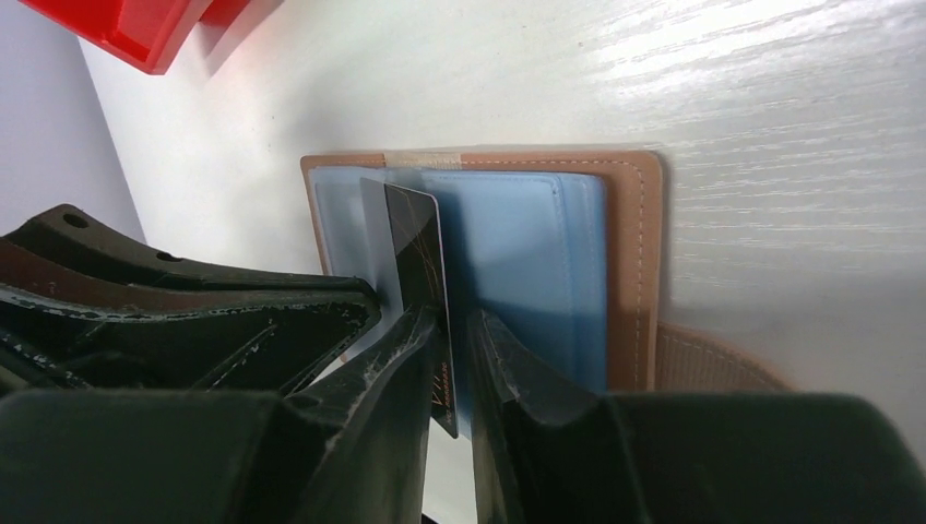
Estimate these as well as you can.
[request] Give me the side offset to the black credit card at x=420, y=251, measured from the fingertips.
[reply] left 10 mm
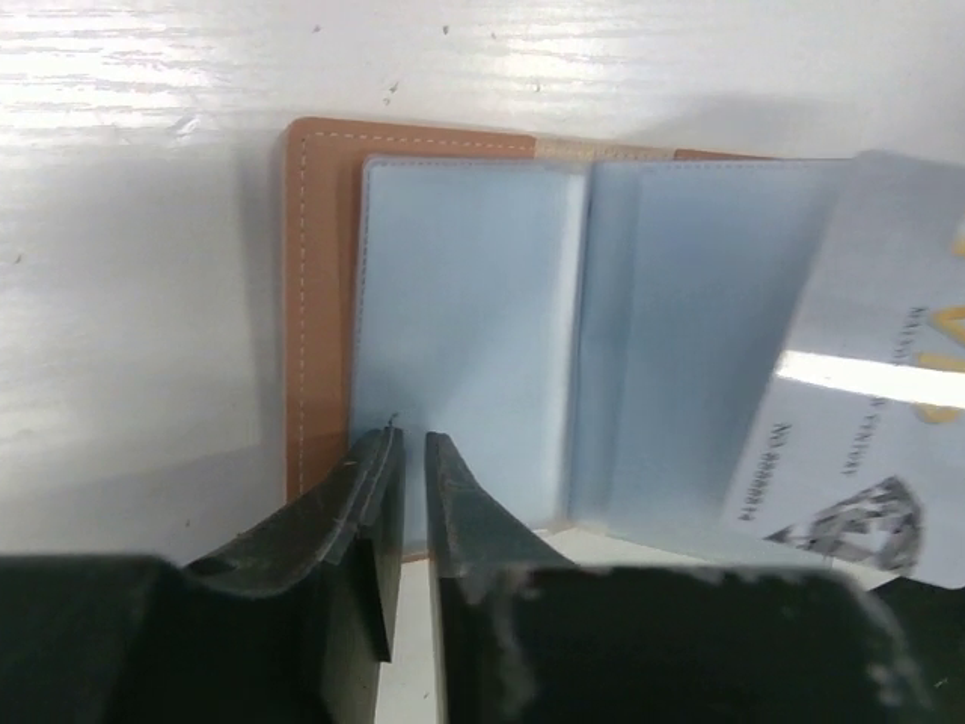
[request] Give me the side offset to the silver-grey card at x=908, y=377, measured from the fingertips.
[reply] right 98 mm
